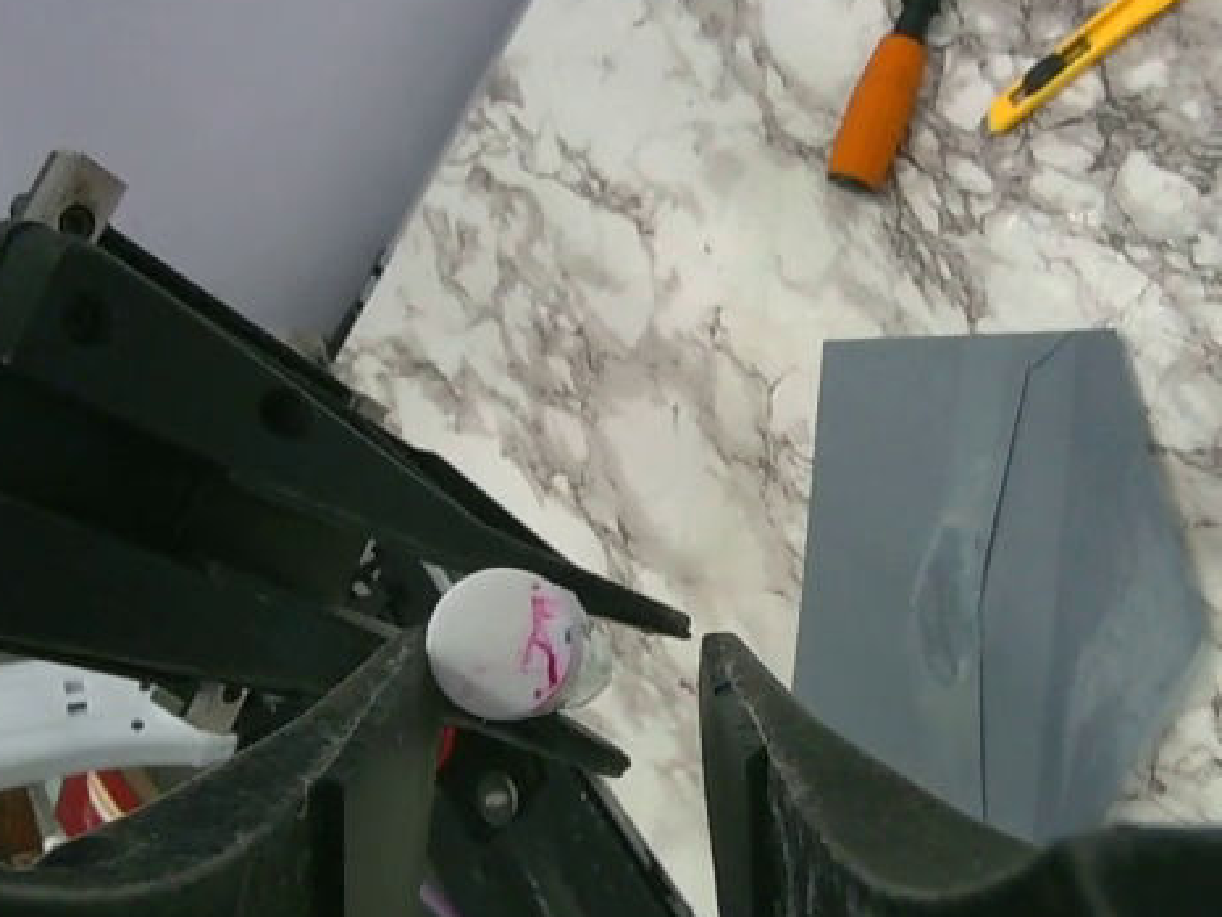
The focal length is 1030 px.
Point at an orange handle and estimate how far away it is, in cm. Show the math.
Location: (884, 98)
Opposite edges: (851, 182), (908, 38)
Size in pixels = sqrt((908 - 851)**2 + (182 - 38)**2) = 155 px
Actual size ~ 6.4 cm
Distance = focal length * actual size / size in pixels = 1030 * 6.4 / 155 = 42.5 cm
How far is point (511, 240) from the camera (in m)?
0.61
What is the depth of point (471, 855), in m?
0.60
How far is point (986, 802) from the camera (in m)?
0.41
